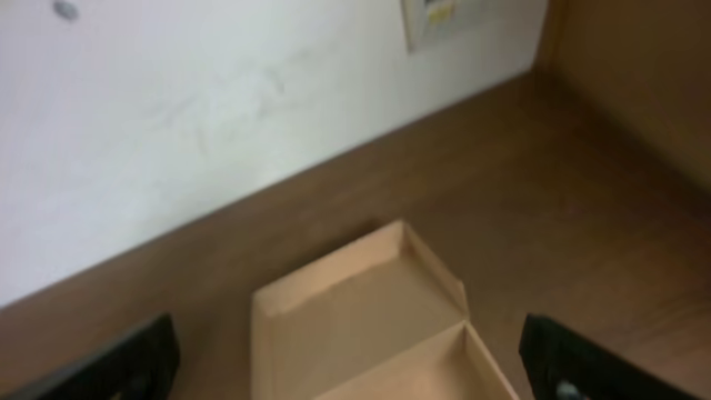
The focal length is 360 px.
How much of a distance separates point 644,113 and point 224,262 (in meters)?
0.627

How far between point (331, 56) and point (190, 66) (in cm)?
17.5

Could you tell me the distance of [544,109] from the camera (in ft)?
1.825

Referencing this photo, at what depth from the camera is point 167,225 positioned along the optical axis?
59.9 centimetres

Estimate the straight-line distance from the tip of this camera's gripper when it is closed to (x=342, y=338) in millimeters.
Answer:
286

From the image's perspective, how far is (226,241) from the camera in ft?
1.860

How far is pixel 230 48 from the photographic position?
0.425m

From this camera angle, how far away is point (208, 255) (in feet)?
1.843

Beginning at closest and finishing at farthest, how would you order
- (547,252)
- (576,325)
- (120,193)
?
(576,325), (547,252), (120,193)

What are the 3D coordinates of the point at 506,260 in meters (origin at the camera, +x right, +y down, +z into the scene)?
(0.189, 0.076, 0.441)

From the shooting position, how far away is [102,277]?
591mm

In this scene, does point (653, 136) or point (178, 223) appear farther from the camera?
point (178, 223)

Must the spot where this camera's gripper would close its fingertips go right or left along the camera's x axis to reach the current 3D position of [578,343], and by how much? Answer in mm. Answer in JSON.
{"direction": "right", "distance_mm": 47}

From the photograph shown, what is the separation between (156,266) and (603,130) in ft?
2.322

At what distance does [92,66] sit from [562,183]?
0.586 m

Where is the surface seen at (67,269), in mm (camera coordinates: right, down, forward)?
(-478, 119, 598)

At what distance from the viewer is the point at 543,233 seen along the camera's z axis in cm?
44.8

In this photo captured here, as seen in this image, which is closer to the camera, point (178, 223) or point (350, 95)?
point (350, 95)

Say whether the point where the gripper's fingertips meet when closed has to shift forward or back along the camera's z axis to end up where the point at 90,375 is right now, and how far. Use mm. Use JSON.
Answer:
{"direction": "back", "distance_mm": 31}

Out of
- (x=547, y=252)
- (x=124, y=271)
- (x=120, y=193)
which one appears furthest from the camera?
(x=124, y=271)

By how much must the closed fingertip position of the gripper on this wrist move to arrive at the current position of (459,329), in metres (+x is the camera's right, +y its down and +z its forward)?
(0.099, 0.086, 0.236)

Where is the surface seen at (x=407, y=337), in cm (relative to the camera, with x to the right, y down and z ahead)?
(5.1, 12.8, 33.3)

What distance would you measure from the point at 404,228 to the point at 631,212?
0.915 ft

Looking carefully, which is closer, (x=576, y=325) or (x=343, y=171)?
(x=576, y=325)

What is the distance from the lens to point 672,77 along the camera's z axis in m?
0.430

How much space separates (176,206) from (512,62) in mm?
598

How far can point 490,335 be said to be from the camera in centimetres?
40.1
